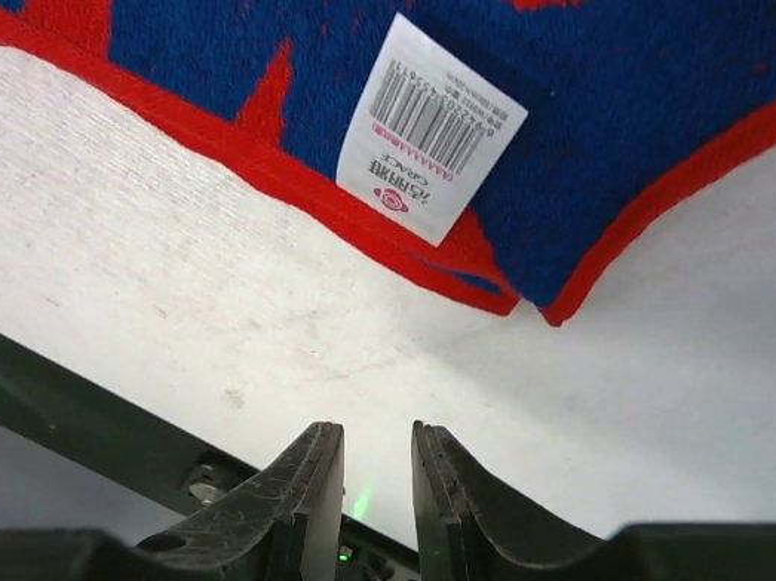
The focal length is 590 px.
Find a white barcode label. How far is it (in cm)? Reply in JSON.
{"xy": [432, 125], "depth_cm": 11.9}
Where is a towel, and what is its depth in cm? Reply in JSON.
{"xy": [650, 97], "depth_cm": 11.4}
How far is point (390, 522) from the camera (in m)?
0.318
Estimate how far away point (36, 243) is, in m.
0.220
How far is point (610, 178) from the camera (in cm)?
12.7
